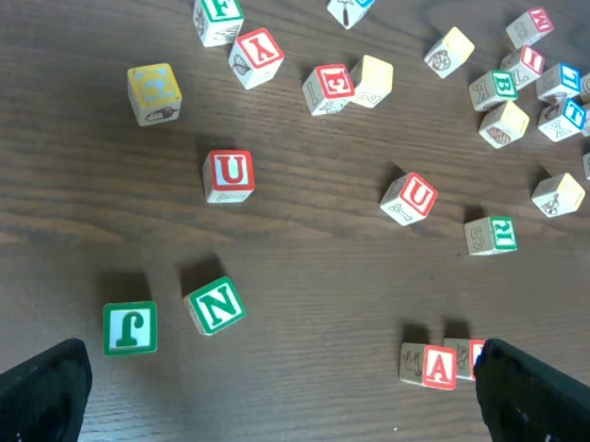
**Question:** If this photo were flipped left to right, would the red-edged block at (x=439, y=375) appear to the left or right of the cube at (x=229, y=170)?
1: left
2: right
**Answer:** 1

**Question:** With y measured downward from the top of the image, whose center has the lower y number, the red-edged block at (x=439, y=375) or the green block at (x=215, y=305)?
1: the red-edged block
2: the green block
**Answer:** 2

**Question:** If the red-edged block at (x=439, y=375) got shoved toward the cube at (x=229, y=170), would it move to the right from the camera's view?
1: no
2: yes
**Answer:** 1

